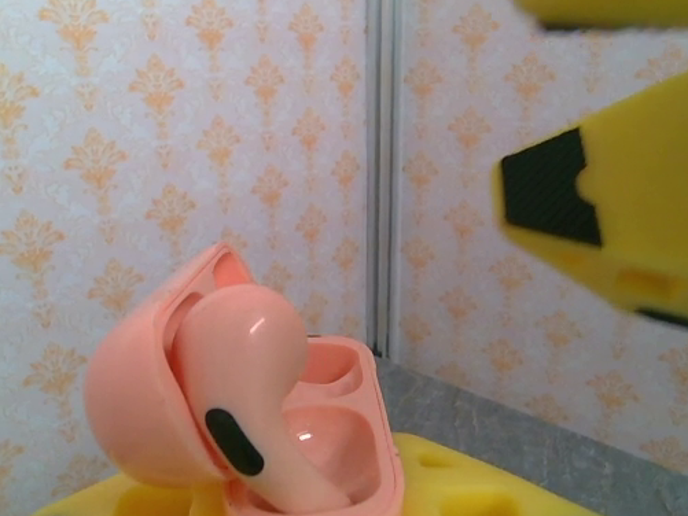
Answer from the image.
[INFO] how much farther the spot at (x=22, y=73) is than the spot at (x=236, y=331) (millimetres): 361
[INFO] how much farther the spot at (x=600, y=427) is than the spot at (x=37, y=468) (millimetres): 214
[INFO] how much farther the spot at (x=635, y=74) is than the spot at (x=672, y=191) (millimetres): 487
